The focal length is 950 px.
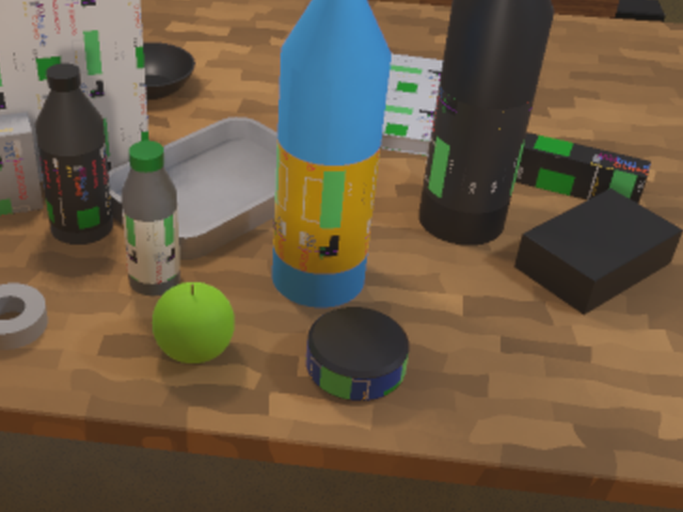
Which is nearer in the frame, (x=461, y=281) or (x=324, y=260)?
(x=324, y=260)

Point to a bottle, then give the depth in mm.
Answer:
(330, 140), 759 mm

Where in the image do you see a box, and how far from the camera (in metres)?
(61, 29), 0.899 metres

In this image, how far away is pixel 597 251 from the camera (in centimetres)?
89.8

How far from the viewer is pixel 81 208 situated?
888mm

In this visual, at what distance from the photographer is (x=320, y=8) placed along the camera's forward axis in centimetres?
72.0

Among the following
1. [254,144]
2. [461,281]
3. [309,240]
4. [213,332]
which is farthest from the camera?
[254,144]

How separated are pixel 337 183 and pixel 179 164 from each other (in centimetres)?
30.3

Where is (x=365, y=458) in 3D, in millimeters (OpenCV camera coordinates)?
(19, 160, 751)

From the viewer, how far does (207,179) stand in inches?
39.84

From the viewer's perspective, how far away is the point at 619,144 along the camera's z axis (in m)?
1.133

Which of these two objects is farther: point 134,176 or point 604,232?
point 604,232

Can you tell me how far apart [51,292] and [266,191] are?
0.259m

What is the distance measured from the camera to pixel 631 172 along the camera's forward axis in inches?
39.46

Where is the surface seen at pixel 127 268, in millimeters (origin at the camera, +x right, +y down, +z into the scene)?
(-205, 12, 893)

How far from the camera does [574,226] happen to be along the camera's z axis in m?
0.926

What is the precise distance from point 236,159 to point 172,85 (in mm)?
139

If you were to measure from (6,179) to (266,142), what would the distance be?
29.0cm

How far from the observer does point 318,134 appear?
757mm
